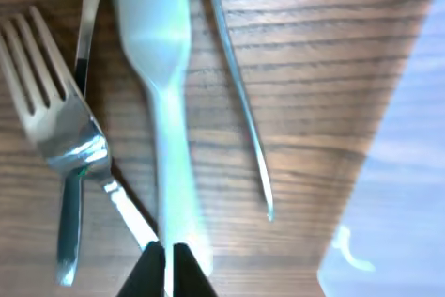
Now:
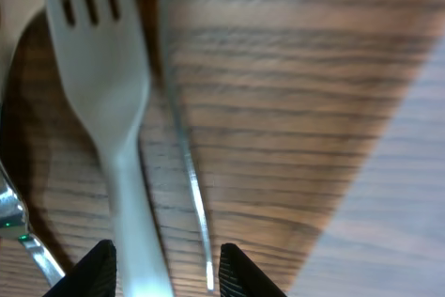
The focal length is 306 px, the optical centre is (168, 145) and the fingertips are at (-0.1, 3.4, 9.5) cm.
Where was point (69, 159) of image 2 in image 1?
[137, 109]
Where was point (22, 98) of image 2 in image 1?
[98, 57]
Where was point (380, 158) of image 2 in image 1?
[412, 76]
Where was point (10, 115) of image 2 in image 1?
[91, 72]
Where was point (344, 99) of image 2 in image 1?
[372, 23]
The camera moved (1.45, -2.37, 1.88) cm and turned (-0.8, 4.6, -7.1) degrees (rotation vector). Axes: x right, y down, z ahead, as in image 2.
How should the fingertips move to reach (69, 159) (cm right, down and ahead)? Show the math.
Same point in image 1: (137, 109)
Lens distortion: small
Corrected for the turn = (137, 109) rotated by (0.8, -4.6, 7.1) degrees = (117, 99)
Disparity in y = 99 - 159 = -60 px
Pixels from centre = 99 - 145 = -46 px
Depth = (focal length * move down - pixels from centre * move ahead) / disparity = (306 * (-2.37) - (-46) * 1.88) / (-60) = (-725.22 - (-86.48)) / (-60) = -638.74 / (-60) = 10.6 cm
Right of the camera = (x - centre x) * depth / focal length = (69 - 168) * 10.6 / 306 = -3.4 cm
Down from the camera = (y - centre y) * depth / focal length = (159 - 145) * 10.6 / 306 = 0.5 cm
From the fingertips = (right, down, depth) - fingertips = (-3.4, 0.5, 10.6) - (-0.1, 3.4, 9.5) = (-3.3, -2.9, 1.1) cm
Between the fingers? no
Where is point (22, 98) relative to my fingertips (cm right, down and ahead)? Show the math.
Same point in image 1: (98, 57)
Lens distortion: small
Corrected for the turn = (98, 57) rotated by (0.8, -4.6, 7.1) degrees = (83, 41)
Disparity in x = 83 - 22 = 61 px
Pixels from centre = 83 - 168 = -85 px
Depth = (focal length * move right - pixels from centre * move ahead) / disparity = (306 * 1.45 - (-85) * 1.88) / 61 = (443.7 - (-159.8)) / 61 = 603.5 / 61 = 9.9 cm
Right of the camera = (x - centre x) * depth / focal length = (22 - 168) * 9.9 / 306 = -4.7 cm
Down from the camera = (y - centre y) * depth / focal length = (98 - 145) * 9.9 / 306 = -1.5 cm
From the fingertips = (right, down, depth) - fingertips = (-4.7, -1.5, 9.9) - (-0.1, 3.4, 9.5) = (-4.6, -4.9, 0.4) cm
Between the fingers? no
